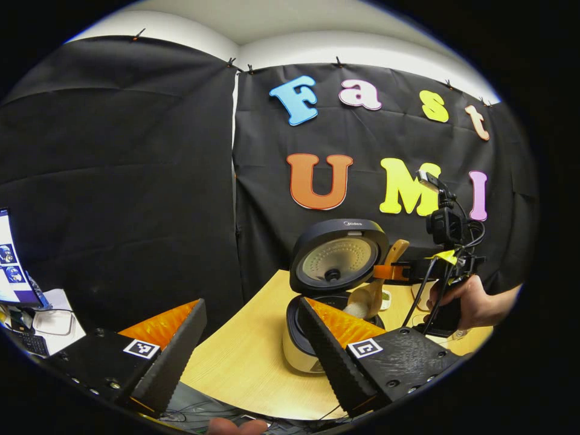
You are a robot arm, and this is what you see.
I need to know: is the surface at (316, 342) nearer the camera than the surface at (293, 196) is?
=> yes
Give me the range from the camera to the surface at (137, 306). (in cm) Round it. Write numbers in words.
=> fifty centimetres
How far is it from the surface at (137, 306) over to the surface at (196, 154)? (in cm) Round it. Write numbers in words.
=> seventy-seven centimetres
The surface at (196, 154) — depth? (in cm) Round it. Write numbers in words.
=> seventy-one centimetres
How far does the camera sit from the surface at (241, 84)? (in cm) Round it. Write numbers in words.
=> eighty-five centimetres
